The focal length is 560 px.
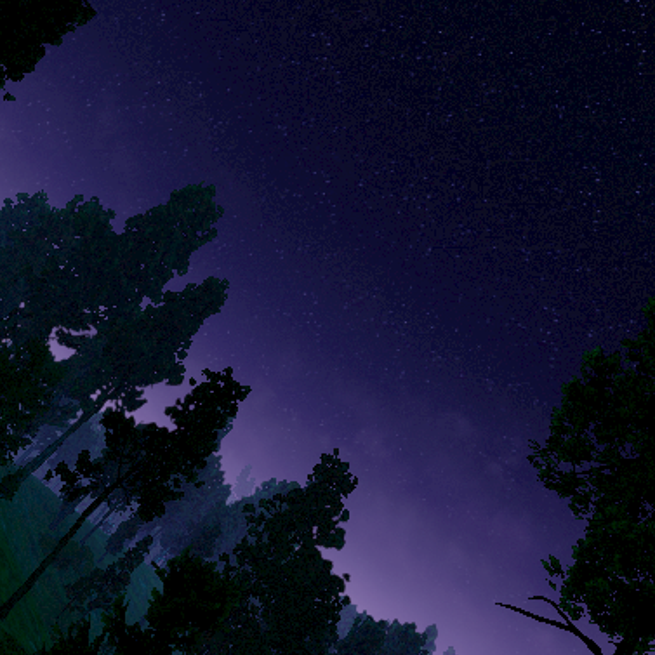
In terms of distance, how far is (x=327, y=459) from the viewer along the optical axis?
79.5m

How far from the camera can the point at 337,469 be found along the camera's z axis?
78987mm

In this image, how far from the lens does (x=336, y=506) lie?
75316 mm

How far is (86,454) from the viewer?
42.7 metres

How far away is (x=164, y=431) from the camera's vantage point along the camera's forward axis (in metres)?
47.1

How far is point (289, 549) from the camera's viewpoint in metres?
70.7

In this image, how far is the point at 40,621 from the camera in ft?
190

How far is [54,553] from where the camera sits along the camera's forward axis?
3895cm
